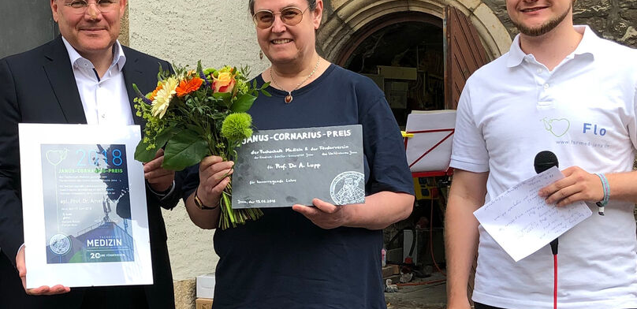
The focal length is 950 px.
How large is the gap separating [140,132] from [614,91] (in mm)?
1214

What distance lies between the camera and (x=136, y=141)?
2.49 m

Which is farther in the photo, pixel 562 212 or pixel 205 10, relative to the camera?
pixel 205 10

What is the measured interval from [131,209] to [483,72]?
1.02m

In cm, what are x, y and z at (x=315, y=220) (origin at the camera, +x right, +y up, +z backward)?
(-1, -16, -234)

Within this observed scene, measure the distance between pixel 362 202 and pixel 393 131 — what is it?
31 centimetres

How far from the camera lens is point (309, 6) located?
2.53 m

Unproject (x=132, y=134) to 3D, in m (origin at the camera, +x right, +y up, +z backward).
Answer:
(-0.49, 0.05, -2.49)

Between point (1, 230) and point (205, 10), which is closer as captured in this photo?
point (1, 230)

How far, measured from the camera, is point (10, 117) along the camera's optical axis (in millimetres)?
2463

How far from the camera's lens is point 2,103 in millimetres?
2462

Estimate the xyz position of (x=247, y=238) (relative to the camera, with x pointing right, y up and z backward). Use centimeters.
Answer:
(-19, -22, -248)

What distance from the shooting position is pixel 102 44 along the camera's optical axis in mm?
2519

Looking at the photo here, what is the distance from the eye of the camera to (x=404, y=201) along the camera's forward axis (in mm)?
2487

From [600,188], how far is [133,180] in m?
1.17

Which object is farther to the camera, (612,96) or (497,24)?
(497,24)

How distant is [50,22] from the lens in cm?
661

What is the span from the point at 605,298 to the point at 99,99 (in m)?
1.42

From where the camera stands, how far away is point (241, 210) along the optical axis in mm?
2437

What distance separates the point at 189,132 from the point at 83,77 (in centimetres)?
48

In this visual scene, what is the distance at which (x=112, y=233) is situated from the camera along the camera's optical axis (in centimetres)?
243
